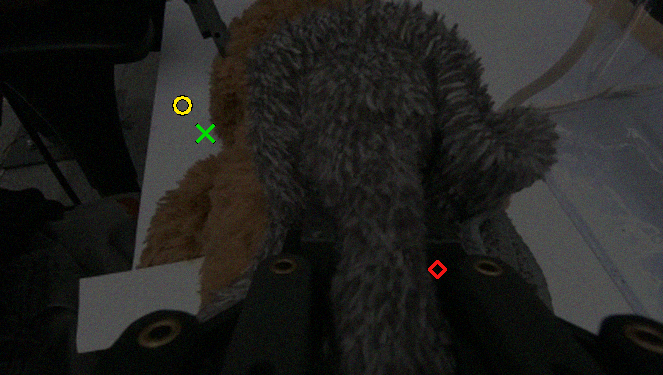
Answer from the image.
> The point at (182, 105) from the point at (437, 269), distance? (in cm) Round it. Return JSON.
{"result_cm": 30}
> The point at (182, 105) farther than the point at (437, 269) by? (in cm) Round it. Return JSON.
{"result_cm": 24}
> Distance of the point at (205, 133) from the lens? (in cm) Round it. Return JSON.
{"result_cm": 29}
